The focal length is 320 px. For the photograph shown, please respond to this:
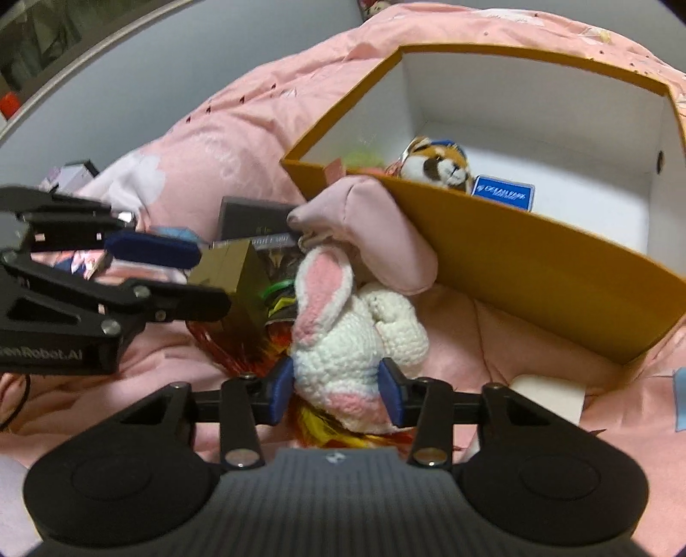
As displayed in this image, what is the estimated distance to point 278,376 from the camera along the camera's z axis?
11.2cm

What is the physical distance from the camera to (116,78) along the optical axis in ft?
2.817

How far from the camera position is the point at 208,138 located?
0.286 m

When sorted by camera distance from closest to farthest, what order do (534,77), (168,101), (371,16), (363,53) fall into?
(534,77)
(363,53)
(168,101)
(371,16)

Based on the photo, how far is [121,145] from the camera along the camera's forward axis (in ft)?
3.382

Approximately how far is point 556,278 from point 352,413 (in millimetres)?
131

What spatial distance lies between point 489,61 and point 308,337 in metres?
0.314

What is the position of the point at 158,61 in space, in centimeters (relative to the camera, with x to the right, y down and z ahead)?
(-77.8, -97.3, 96.2)

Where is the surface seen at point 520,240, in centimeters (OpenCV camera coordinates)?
(9.5, -2.4, 14.8)

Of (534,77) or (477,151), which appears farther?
(477,151)

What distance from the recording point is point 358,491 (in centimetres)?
4.5

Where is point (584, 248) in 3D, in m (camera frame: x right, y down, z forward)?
(0.117, -0.018, 0.119)

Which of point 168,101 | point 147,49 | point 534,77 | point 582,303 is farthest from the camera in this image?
point 168,101

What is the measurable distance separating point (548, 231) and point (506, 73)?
8.98 inches

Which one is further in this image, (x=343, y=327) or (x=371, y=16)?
(x=371, y=16)

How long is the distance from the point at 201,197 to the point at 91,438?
264mm

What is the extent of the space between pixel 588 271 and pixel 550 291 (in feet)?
0.122

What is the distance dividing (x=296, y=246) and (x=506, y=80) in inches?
10.74

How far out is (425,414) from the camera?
0.249ft

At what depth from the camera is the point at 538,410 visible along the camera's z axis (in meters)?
0.068

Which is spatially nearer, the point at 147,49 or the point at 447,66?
the point at 447,66

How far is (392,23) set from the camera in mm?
470

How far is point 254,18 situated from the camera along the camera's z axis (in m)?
1.176
